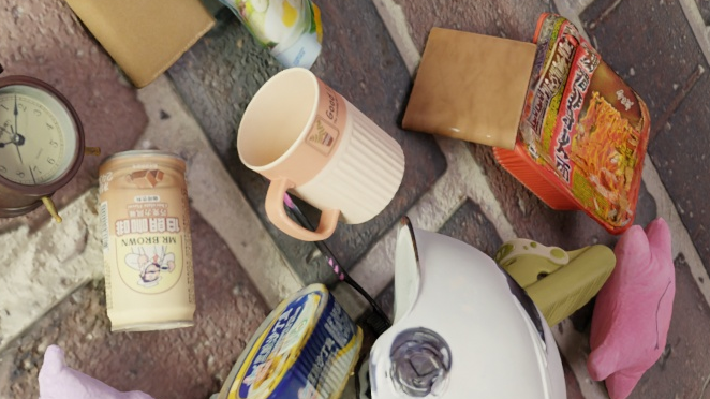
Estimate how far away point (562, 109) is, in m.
0.923
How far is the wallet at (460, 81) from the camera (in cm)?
87.9
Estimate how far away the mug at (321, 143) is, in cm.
74.4
